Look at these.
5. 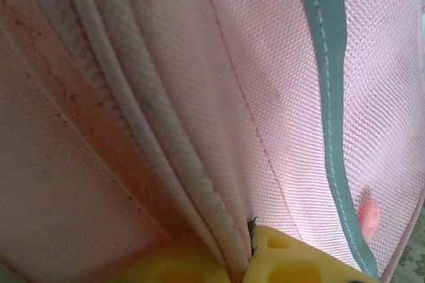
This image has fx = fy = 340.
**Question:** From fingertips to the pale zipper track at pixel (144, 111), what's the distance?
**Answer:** 2.1 inches

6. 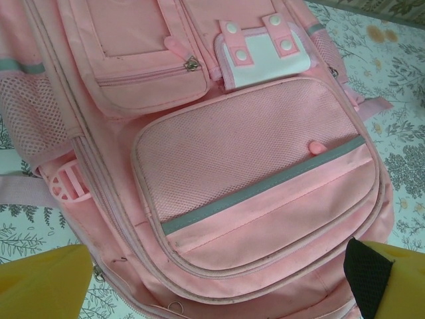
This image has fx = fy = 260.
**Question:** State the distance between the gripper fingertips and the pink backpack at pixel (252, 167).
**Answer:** 5.7 inches

